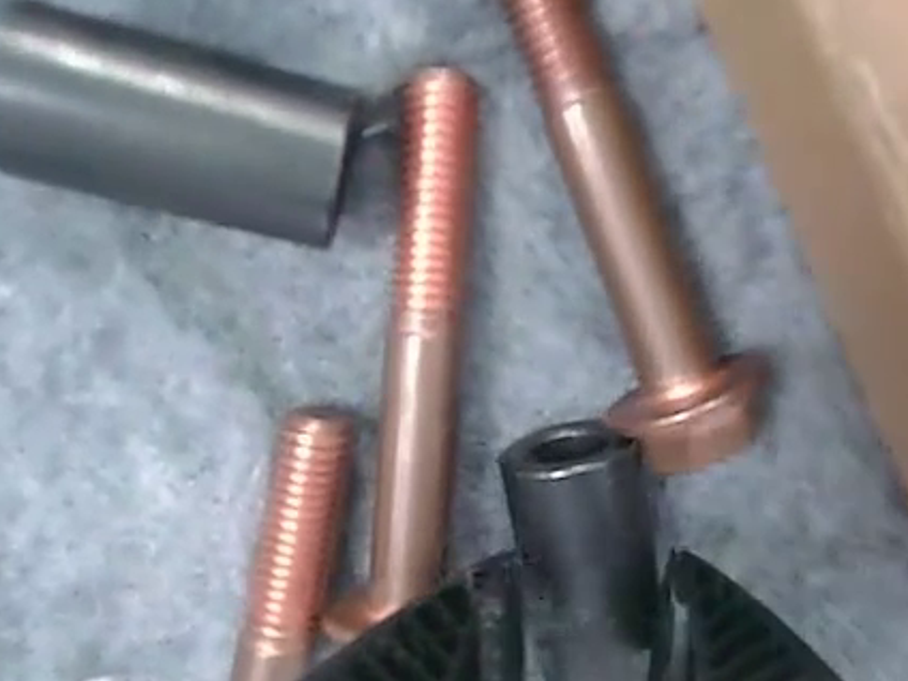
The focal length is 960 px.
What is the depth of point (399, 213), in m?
0.117
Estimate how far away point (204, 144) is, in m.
0.103
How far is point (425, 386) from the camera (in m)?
0.118
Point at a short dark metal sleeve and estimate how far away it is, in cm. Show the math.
Pixel: (579, 497)
Edges: (523, 576), (654, 553)
Apparent size = sqrt((654 - 523)^2 + (576 - 553)^2) = 133 px
Actual size: about 1.7 cm
Distance = focal length * actual size / apparent size = 960 * 1.7 / 133 = 12.3 cm
